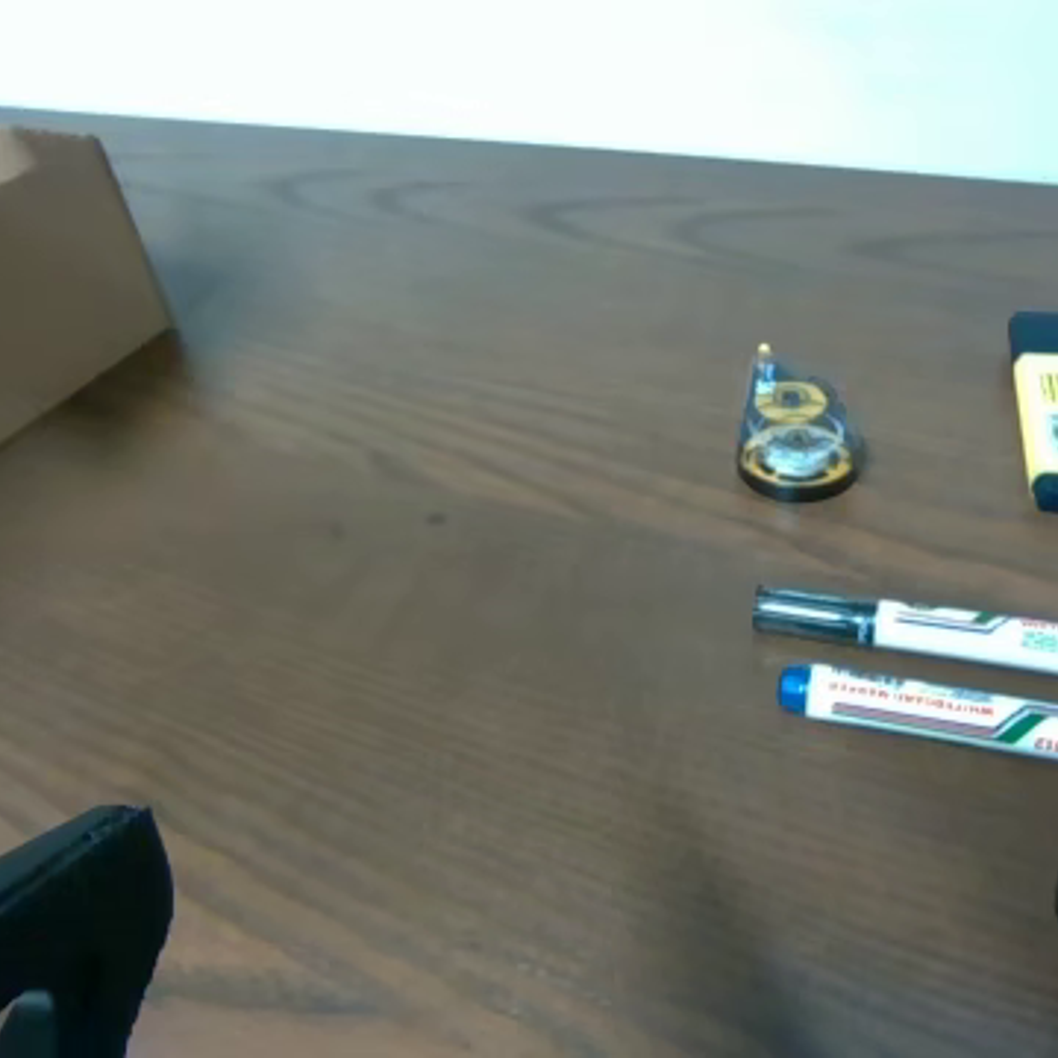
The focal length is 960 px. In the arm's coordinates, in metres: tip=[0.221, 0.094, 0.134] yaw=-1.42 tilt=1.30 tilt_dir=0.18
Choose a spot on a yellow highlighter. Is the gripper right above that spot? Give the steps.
Yellow highlighter: at (1053, 398)
Going straight down, the gripper lands: below the image
Offset right in the image ≈ 0.161 m
Offset up in the image ≈ 0.264 m
Image right, in the arm's axes = (cos(yaw), sin(yaw)) = (cos(-1.42), sin(-1.42)) = (0.150, -0.989)
Image up, in the arm's axes = (-sin(yaw), cos(yaw)) = (0.989, 0.150)
Move = offset right · image right + offset up · image up = 0.161 · (0.150, -0.989) + 0.264 · (0.989, 0.150) = (0.285, -0.120) m
New position = tip + move = (0.221, 0.094) + (0.285, -0.120) = (0.506, -0.026) m
Length of the move = √(0.285² + (-0.120)²) = 0.309 m
Lined up (within 0.02 m)? 0.309 ≥ 0.02, so no
